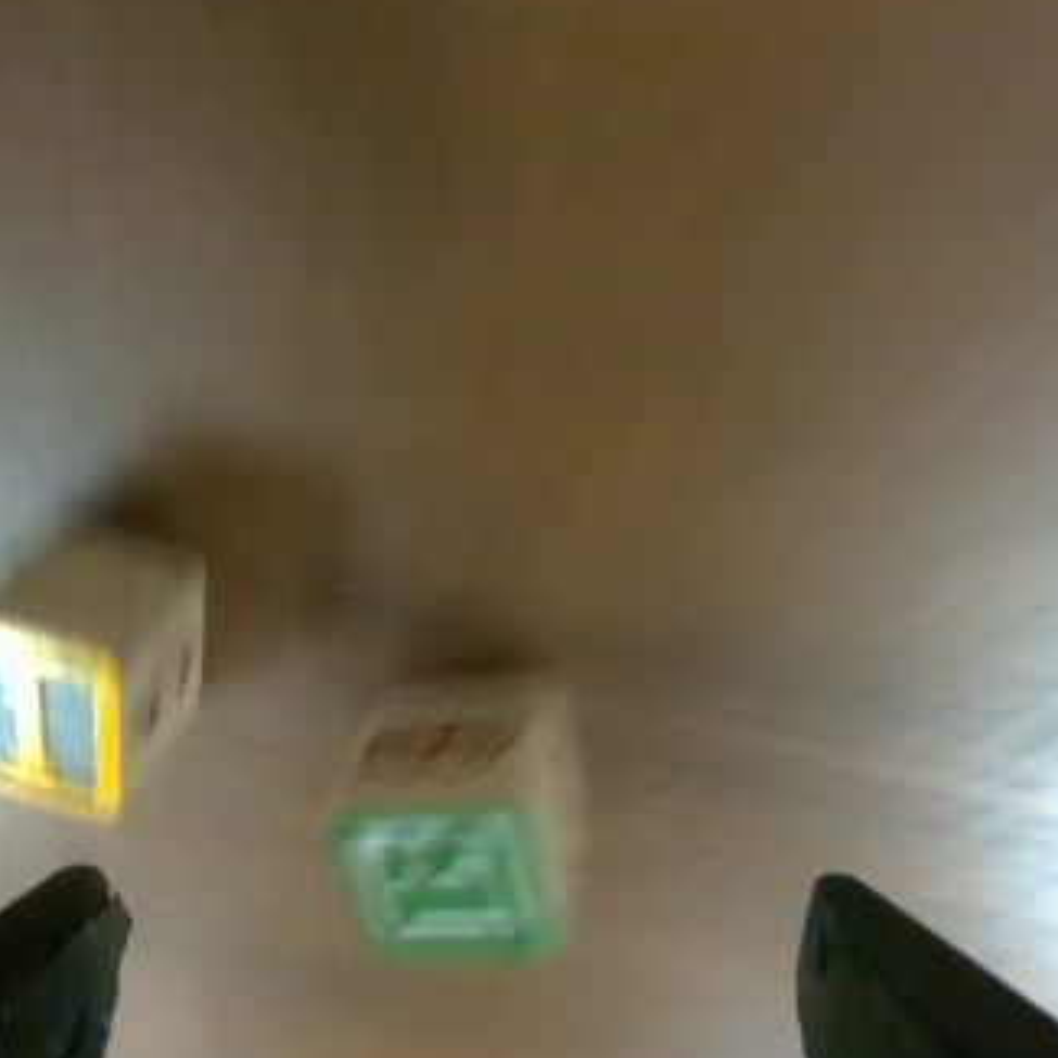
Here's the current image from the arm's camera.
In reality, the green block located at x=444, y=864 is 1.1 in wide.
